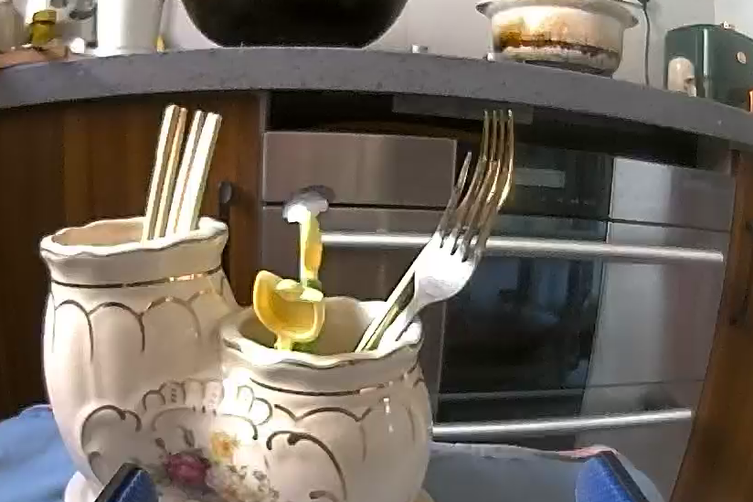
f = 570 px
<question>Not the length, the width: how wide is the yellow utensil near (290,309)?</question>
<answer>~2.5cm</answer>
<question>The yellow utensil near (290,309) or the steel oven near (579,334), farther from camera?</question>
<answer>the steel oven</answer>
